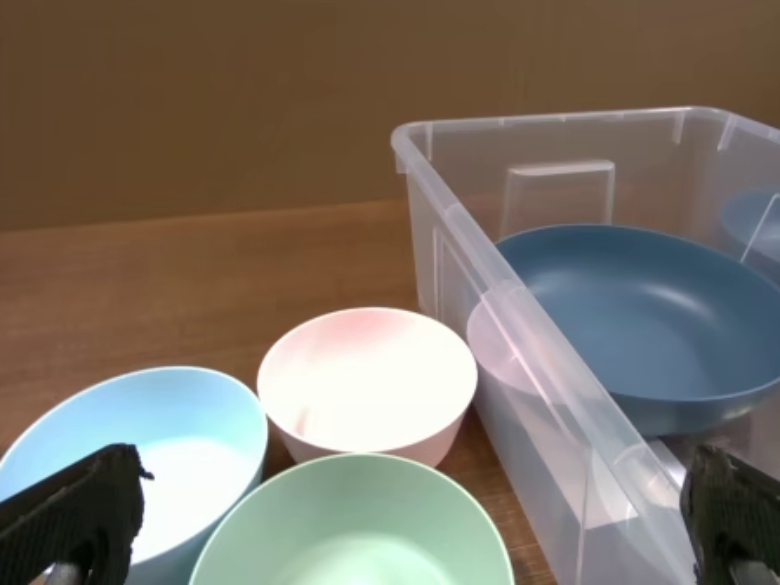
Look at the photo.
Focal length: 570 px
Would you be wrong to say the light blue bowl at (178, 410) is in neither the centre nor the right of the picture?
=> No.
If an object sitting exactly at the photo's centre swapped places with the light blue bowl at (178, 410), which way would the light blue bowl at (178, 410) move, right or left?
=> Right.
